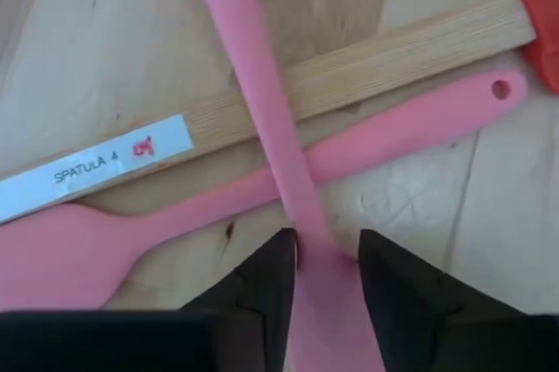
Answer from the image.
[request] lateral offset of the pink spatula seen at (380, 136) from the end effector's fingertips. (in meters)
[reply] right 0.018 m
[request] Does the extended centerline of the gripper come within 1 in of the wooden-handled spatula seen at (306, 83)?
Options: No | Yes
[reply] No
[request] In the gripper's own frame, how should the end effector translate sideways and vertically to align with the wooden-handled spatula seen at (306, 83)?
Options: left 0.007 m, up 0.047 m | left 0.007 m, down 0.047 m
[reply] left 0.007 m, up 0.047 m
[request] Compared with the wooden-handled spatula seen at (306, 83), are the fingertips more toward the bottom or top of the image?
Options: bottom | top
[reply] bottom
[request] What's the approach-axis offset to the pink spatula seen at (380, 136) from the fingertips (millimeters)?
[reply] 18 mm
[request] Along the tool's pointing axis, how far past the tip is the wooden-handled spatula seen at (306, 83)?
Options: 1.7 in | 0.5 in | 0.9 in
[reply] 0.9 in
